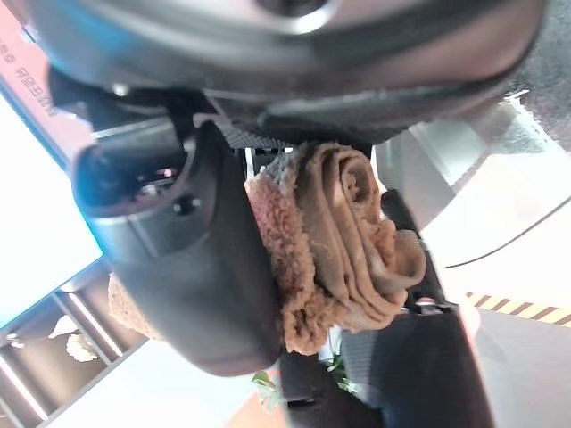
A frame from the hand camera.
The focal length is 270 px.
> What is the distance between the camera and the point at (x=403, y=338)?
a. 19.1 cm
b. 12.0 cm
a
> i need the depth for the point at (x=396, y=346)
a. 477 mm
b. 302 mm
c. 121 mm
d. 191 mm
d
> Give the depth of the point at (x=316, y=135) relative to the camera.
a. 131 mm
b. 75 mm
b
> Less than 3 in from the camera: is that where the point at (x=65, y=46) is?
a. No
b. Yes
b
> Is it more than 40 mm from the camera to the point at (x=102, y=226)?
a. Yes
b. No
a
